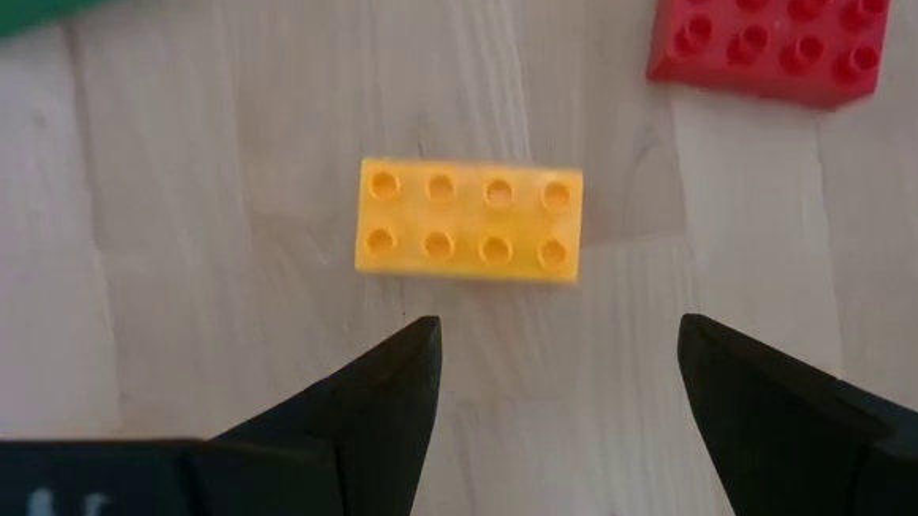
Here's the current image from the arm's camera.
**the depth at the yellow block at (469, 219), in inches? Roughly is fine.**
6 inches.

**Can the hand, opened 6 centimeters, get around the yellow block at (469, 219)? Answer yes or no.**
Yes.

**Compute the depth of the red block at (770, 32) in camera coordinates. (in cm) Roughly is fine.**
14 centimeters.

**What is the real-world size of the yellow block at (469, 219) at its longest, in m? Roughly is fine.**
0.06 meters.

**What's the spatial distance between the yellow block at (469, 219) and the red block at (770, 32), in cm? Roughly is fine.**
10 centimeters.

